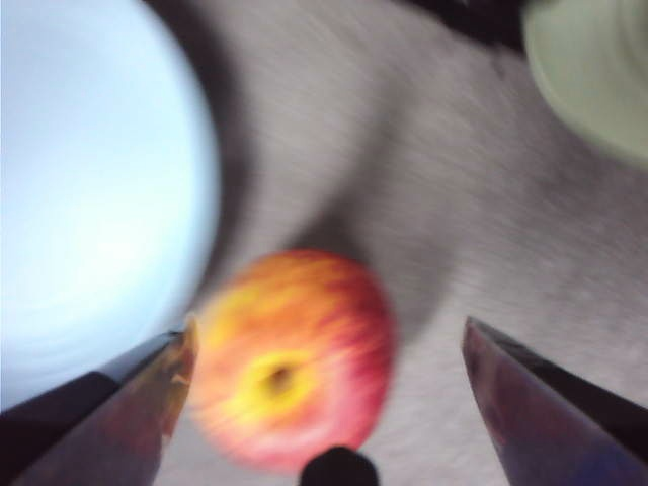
Q: Which direction and how far sideways to align the fingertips with the green plate at pixel (585, 45)?
A) left by 8.1 centimetres
B) right by 8.1 centimetres
A: B)
Q: Along the approach vector, what's the offset from the TCP to the green plate at pixel (585, 45)?
A) 4.3 centimetres
B) 9.0 centimetres
C) 2.1 centimetres
D) 18.8 centimetres
A: A)
Q: The gripper needs to line up with the apple at pixel (294, 365); what side-to-side move does that take in cm?
A: Left by 1.2 centimetres
